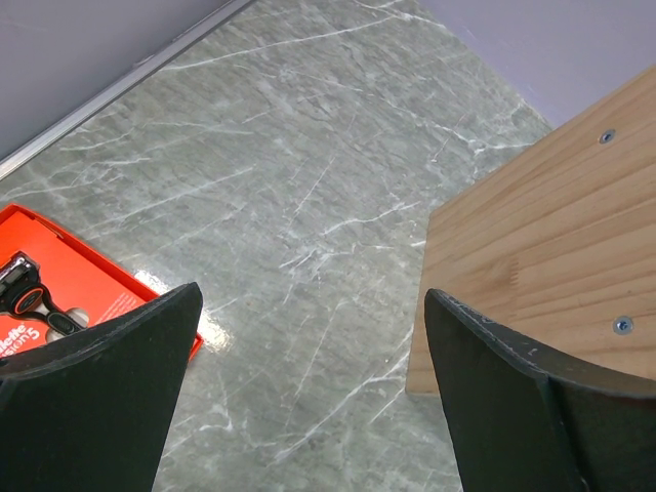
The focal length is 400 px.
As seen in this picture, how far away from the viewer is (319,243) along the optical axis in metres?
0.395

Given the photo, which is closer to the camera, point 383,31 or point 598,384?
point 598,384

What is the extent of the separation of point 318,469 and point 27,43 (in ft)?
1.300

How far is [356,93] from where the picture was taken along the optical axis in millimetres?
474

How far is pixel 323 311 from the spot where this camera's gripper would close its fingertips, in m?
0.229

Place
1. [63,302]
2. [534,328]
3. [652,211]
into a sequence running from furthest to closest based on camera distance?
[63,302] > [534,328] > [652,211]

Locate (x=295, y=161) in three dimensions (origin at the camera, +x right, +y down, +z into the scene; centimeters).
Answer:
(-3.2, -9.0, 41.5)

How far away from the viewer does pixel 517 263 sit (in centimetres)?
30.0

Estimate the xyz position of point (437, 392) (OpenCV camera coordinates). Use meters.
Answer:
(0.093, 0.121, 0.336)

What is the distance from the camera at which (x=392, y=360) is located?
0.384m

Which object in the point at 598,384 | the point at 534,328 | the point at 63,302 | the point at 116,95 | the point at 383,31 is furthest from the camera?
the point at 383,31

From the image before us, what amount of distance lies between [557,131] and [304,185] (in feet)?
0.744

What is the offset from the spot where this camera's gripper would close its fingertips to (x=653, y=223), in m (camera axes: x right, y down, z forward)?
(0.182, -0.031, 0.064)

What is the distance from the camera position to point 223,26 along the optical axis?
43.4 cm

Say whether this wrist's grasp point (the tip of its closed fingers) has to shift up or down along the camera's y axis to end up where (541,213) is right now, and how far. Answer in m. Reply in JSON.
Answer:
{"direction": "up", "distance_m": 0.043}

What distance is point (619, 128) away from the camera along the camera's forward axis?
256 millimetres

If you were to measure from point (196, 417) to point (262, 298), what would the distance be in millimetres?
108

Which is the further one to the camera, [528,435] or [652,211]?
[652,211]

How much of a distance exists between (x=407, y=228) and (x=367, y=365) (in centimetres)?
15.6

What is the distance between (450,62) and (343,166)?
26.3cm

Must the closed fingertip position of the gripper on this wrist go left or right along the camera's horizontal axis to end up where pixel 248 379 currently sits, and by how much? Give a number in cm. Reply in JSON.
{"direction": "left", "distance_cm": 5.9}

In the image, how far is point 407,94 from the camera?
506 millimetres

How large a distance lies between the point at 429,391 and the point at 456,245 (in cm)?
13.7

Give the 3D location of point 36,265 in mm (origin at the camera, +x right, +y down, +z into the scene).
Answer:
(-211, 13, 288)

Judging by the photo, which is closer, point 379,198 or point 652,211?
point 652,211

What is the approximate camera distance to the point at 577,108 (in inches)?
22.80

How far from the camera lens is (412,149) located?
479mm
